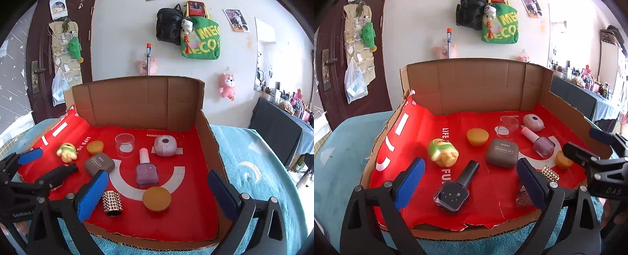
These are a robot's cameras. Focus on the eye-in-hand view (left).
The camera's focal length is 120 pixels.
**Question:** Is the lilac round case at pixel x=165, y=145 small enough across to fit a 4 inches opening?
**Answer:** yes

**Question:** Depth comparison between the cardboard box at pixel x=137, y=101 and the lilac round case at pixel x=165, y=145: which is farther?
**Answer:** cardboard box

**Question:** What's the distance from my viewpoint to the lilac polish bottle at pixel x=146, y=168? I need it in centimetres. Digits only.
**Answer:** 18.0

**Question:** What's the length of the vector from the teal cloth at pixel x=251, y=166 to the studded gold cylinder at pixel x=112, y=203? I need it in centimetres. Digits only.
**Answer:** 27.4

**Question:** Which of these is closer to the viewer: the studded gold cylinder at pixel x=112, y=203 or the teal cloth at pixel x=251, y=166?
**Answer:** studded gold cylinder

